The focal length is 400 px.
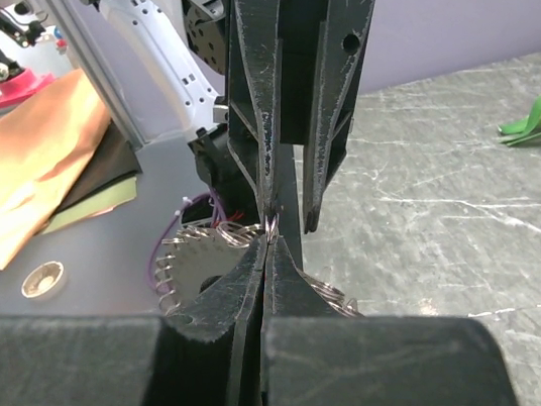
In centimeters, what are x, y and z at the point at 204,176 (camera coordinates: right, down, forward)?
(-9.1, -3.7, 54.8)

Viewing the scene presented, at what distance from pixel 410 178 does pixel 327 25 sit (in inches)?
17.45

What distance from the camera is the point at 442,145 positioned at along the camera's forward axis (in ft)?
1.980

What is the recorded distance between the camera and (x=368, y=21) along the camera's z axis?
0.169m

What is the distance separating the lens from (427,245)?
47.8 centimetres

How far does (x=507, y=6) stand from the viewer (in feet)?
2.308

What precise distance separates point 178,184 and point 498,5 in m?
0.668

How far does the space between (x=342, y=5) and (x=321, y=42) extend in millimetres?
18

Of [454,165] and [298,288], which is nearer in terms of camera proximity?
[298,288]

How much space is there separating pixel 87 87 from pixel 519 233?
0.900m

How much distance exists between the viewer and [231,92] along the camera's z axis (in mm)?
206

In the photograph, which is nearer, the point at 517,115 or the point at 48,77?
the point at 517,115

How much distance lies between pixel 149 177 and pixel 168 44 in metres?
0.328

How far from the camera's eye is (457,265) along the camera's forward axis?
44.8cm

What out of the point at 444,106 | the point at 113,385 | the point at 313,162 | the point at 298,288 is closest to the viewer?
the point at 113,385

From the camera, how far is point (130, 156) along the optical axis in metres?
0.807

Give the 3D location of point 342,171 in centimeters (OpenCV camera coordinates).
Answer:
(11.4, -5.0, 62.3)

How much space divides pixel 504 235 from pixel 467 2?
0.478 m

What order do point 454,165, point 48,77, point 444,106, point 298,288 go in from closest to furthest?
point 298,288, point 454,165, point 444,106, point 48,77

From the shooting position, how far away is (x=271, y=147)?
6.43 inches

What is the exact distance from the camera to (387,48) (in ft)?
2.473

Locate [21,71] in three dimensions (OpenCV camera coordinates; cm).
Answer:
(-77.4, -41.0, 123.7)

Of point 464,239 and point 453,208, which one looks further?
point 453,208
